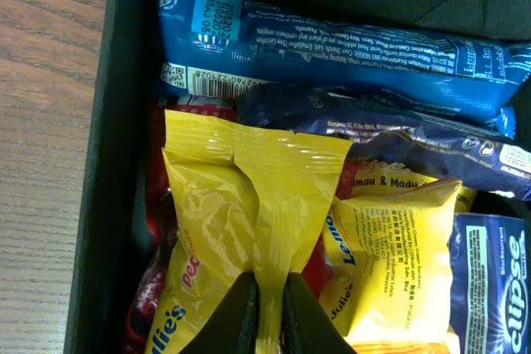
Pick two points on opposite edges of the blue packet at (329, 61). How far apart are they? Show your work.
Physical span: about 15.1 cm
Edges: (163, 41), (519, 84)
Apparent span = sqrt((519 - 163)^2 + (84 - 41)^2) = 359 px
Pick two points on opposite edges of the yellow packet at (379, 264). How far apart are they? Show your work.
Physical span: about 4.1 cm
Edges: (330, 262), (449, 267)
Apparent span = sqrt((449 - 330)^2 + (267 - 262)^2) = 119 px
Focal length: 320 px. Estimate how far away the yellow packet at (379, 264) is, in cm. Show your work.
Depth = focal length * physical span / apparent span = 320 * 4.1 / 119 = 11.0 cm
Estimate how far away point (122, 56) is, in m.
0.093
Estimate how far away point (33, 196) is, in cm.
14.8
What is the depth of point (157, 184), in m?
0.130
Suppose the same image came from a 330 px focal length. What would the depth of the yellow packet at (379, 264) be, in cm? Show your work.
Depth = focal length * physical span / apparent span = 330 * 4.1 / 119 = 11.4 cm
